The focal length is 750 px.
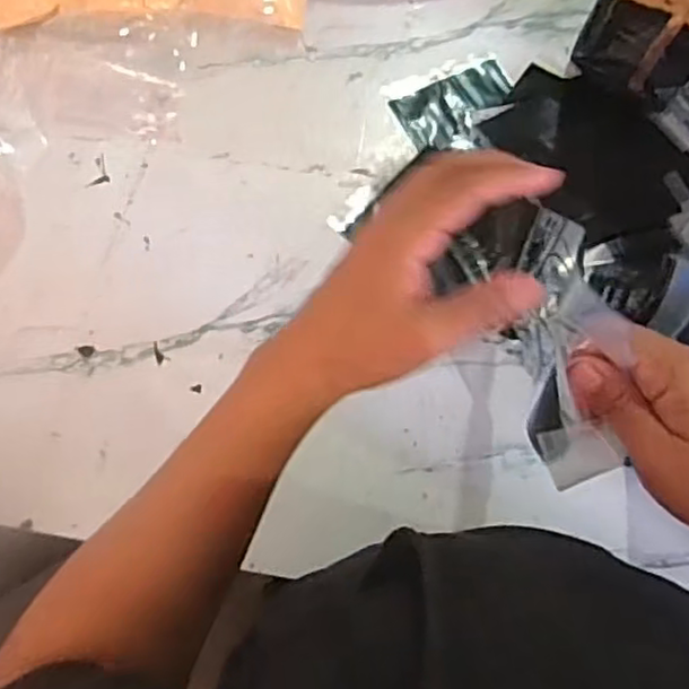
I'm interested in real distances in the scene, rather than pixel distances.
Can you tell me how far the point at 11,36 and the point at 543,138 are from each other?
0.52 metres

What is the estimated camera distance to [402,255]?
33.8 centimetres

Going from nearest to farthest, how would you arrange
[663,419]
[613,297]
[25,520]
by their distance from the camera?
[663,419] < [25,520] < [613,297]

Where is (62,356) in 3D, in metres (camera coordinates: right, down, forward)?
(-0.245, 0.008, 0.630)

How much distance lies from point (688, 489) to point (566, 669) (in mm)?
107

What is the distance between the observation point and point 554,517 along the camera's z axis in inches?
24.76

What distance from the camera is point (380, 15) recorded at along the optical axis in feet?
2.49

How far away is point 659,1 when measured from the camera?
641 mm

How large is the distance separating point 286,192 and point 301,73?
0.14 m

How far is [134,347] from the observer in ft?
2.10

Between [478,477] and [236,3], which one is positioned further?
[236,3]

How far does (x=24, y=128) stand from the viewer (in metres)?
0.66

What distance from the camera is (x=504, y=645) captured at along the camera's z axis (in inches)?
10.72

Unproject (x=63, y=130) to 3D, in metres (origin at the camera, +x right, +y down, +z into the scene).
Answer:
(-0.274, -0.208, 0.683)

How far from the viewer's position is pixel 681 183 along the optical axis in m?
0.72

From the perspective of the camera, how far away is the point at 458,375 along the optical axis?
25.79 inches

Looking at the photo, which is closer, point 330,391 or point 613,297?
point 330,391

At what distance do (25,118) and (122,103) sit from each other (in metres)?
0.09

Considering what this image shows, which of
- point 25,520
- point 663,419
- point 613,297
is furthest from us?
point 613,297

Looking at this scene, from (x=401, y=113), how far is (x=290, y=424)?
0.47 metres

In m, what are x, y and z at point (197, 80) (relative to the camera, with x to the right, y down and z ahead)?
(-0.150, -0.266, 0.714)

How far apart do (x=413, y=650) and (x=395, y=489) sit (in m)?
0.37
